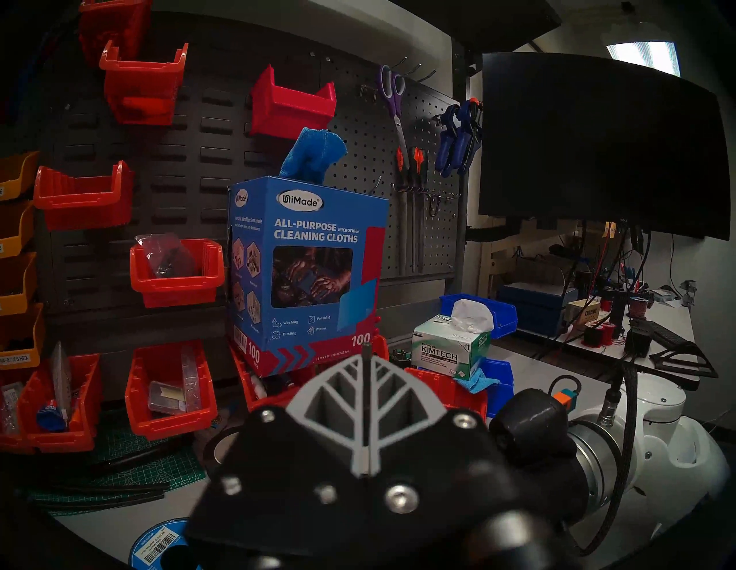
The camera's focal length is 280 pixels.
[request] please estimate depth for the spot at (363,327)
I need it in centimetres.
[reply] Approximately 42.6 centimetres.
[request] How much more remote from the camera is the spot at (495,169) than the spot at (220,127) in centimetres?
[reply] Approximately 13.8 centimetres.
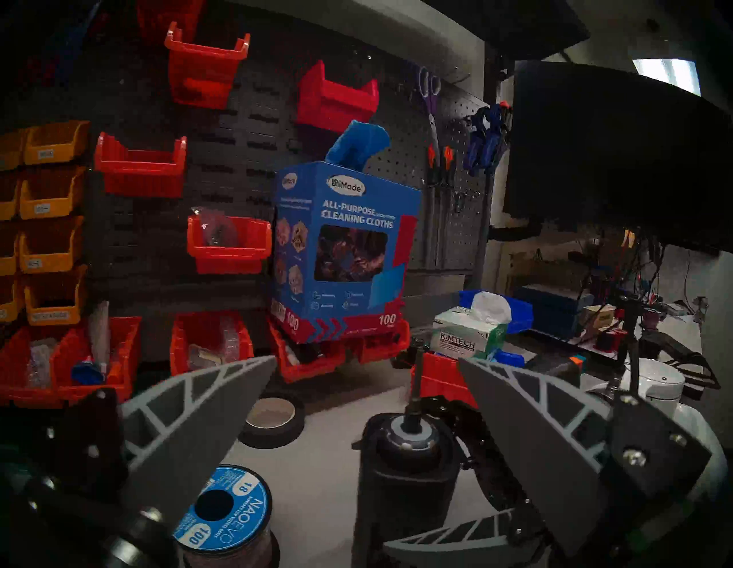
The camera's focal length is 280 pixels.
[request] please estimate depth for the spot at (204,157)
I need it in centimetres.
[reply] Approximately 43.5 centimetres.
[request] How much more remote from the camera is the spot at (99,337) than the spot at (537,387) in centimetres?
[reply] Approximately 24.6 centimetres.
